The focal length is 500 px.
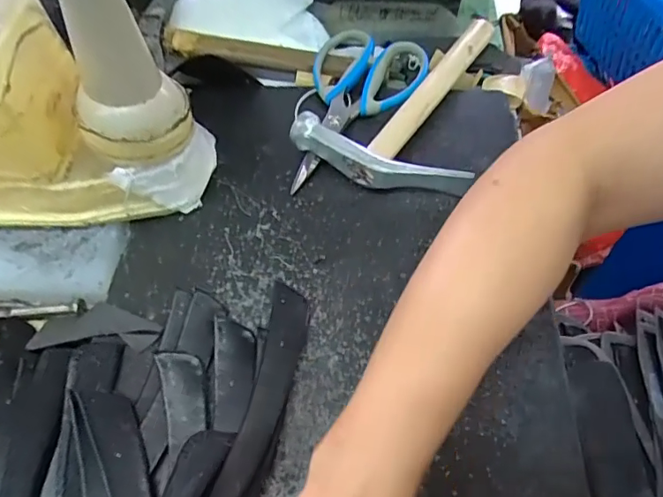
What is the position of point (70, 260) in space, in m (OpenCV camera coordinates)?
(-0.179, 0.010, 0.371)

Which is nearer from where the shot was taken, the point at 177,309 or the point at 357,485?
the point at 357,485

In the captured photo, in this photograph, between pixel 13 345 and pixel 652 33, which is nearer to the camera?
pixel 13 345

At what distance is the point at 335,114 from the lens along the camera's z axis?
1.408ft

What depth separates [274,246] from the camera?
37.1 centimetres

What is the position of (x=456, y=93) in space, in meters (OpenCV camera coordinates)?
(0.113, -0.137, 0.451)

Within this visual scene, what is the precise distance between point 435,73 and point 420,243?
16.5cm

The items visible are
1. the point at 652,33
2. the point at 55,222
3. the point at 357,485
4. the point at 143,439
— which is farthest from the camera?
the point at 652,33

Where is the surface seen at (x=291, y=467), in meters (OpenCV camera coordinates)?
(-0.022, 0.124, 0.280)

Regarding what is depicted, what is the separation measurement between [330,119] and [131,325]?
221 millimetres

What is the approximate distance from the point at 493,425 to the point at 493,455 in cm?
1.7

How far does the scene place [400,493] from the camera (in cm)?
19.8

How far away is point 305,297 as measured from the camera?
0.343m

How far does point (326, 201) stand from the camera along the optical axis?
393 millimetres

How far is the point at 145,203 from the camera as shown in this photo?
0.379m

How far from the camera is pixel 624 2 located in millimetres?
779

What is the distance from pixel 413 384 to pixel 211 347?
0.149 metres

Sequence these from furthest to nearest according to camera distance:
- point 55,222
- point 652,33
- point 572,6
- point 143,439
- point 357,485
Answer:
point 572,6, point 652,33, point 55,222, point 143,439, point 357,485

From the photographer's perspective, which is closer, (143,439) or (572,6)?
(143,439)

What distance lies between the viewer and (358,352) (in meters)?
0.318

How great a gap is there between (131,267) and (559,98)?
441 millimetres

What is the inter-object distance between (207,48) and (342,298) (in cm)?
26.4

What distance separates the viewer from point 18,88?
1.066 ft
